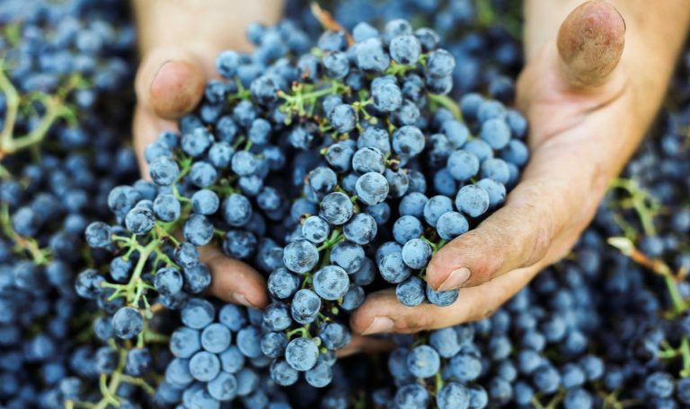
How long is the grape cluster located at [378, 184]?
Estimated 13.8 centimetres.
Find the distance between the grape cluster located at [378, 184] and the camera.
Maybe 30.4 centimetres.
